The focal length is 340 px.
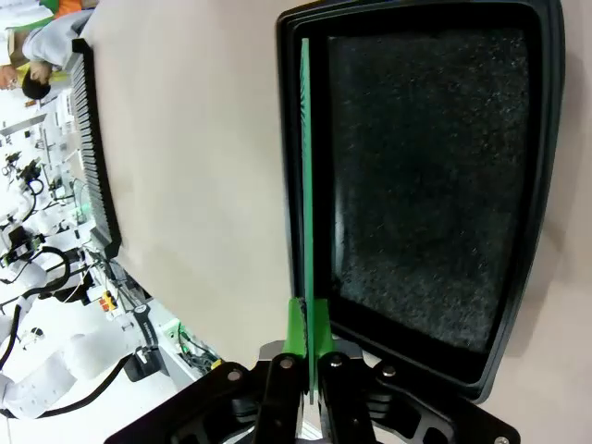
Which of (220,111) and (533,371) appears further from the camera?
(220,111)

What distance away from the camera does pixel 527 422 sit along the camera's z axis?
0.474 feet

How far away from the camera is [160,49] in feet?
1.030

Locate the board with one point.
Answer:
(307,166)

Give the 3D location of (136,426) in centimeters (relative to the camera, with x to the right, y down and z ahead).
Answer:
(-4.5, 5.5, 7.4)

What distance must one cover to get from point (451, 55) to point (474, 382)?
158mm

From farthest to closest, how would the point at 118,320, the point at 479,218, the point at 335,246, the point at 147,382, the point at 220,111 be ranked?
the point at 147,382 → the point at 118,320 → the point at 220,111 → the point at 335,246 → the point at 479,218

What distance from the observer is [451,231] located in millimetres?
147

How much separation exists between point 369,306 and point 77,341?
0.857m

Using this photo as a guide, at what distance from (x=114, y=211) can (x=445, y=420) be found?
2.376ft

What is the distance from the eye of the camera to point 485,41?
0.106 metres

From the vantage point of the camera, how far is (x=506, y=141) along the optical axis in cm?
11.5

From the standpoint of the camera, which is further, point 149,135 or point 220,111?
point 149,135

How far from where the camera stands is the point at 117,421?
99.64 inches

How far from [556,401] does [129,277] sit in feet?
7.214

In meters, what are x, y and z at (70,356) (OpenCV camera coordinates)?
(-0.601, 0.333, 0.691)

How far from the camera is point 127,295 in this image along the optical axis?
1952 millimetres

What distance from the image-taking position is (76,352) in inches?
27.39
